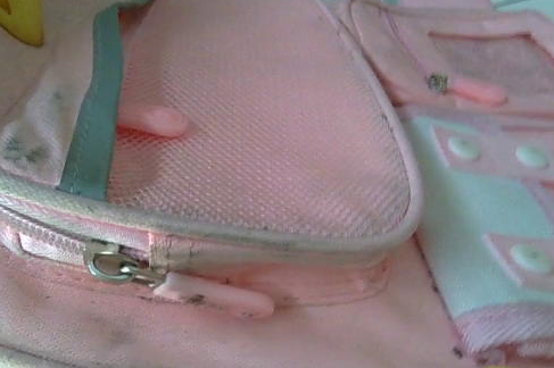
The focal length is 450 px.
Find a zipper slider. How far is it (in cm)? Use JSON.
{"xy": [106, 262], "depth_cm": 11.2}
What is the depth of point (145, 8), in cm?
20.4
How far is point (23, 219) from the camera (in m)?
0.109
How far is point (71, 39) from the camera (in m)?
0.167
